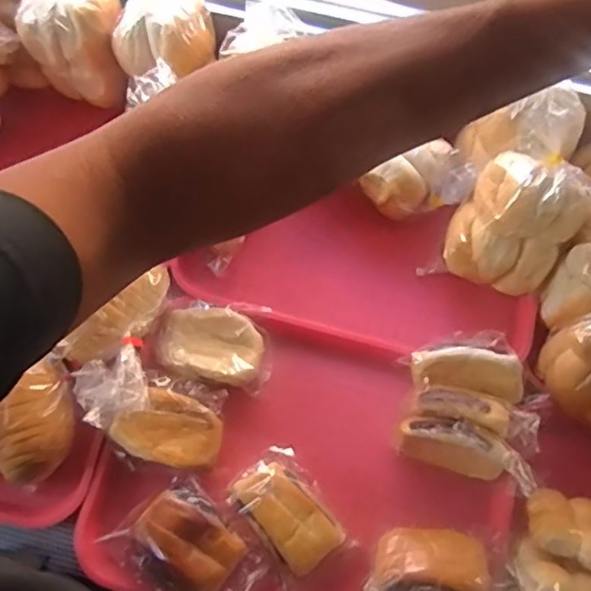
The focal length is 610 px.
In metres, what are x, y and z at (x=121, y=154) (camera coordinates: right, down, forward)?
(-0.073, -0.059, 0.253)

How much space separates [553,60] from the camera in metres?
0.26

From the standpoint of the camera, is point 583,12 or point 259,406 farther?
point 259,406

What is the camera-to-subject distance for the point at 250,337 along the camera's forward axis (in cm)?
65.3

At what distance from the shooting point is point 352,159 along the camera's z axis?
0.28 metres

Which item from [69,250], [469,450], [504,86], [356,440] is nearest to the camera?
[69,250]

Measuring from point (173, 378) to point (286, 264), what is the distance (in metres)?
0.19

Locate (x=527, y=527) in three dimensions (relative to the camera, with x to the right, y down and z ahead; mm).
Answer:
(223, 223, 584)

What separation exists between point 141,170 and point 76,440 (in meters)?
0.45

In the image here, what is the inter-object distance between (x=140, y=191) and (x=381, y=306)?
501 mm

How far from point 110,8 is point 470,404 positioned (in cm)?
56.8

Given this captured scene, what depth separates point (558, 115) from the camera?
584 mm

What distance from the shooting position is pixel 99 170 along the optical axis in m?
0.25

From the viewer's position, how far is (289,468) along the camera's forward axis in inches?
24.51

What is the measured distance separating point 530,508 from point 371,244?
327mm

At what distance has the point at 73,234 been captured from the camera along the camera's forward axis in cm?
23.5

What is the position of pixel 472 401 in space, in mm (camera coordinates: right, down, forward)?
(170, 102, 585)

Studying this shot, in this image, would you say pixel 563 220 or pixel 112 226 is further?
pixel 563 220

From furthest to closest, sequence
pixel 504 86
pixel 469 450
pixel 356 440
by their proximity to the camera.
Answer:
pixel 356 440, pixel 469 450, pixel 504 86

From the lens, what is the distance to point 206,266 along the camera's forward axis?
27.21 inches

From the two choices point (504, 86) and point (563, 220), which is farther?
point (563, 220)

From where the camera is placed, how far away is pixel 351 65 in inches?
10.02

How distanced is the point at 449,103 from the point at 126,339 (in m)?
0.43
